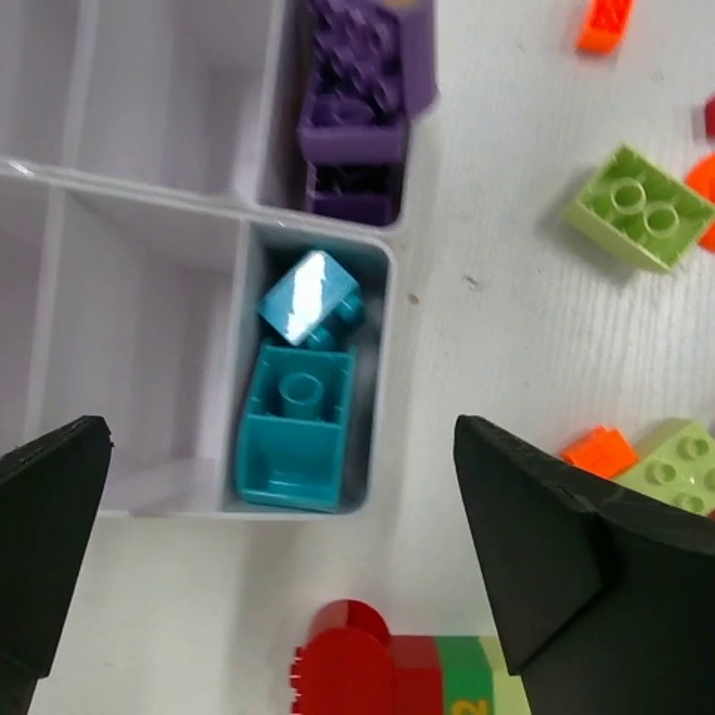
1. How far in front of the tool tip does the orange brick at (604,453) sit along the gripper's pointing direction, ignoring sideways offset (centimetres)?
~4.0 cm
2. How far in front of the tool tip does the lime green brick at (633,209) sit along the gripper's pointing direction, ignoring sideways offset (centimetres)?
~11.5 cm
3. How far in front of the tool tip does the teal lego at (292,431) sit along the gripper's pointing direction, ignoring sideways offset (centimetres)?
~1.8 cm
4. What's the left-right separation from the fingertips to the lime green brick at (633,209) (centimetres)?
14.2 cm to the right
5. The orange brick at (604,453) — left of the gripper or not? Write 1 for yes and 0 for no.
0
